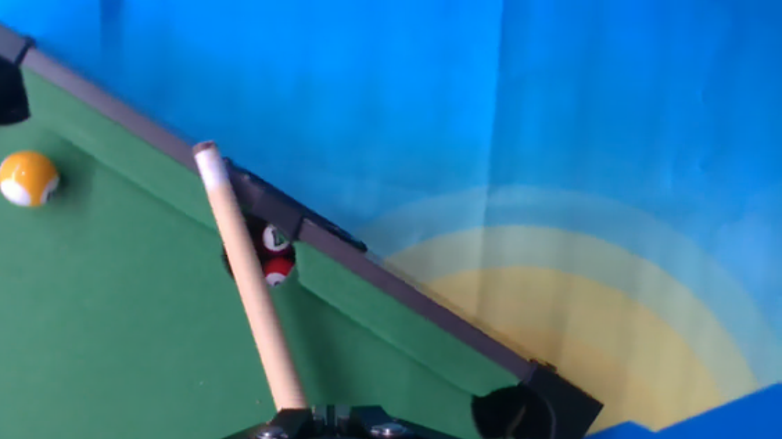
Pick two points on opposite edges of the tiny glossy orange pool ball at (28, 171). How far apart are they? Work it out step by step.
Real span ≈ 2.5 cm
Edges: (28, 151), (28, 207)
Apparent span = 207 − 151 = 56 px
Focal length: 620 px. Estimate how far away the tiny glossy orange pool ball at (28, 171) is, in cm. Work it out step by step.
Depth = focal length × real span / apparent span = 620 × 2.5 / 56 = 27.7 cm
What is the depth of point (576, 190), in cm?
36.1
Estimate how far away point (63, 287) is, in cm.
30.8
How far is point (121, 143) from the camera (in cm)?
28.7
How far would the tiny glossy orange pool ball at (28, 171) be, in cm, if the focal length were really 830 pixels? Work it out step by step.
Depth = focal length × real span / apparent span = 830 × 2.5 / 56 = 37.1 cm
